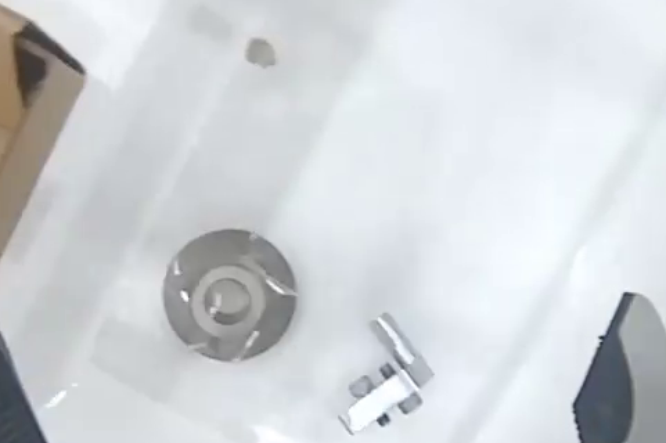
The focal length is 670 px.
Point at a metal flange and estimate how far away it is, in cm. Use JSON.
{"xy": [229, 296], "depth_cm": 27.8}
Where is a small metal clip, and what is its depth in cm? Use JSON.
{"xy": [388, 393], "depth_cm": 27.7}
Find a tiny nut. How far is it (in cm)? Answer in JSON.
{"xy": [256, 51], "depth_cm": 27.8}
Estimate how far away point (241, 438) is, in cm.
29.7
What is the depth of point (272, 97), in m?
0.280
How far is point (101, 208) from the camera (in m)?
0.280
